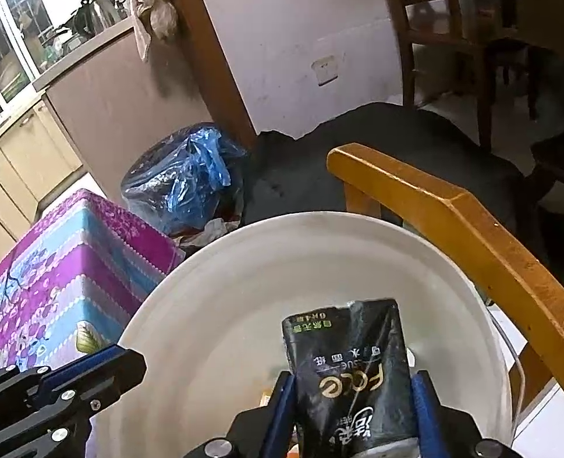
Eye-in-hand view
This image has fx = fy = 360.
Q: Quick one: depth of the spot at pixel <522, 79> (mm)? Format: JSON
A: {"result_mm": 1186}
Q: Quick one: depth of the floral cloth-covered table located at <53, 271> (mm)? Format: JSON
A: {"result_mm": 418}
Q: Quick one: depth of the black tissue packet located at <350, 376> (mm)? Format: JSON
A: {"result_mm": 109}
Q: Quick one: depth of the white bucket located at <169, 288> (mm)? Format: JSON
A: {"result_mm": 251}
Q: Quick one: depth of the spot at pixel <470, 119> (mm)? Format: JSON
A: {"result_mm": 1256}
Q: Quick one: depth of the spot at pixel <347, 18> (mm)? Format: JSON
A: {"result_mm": 1135}
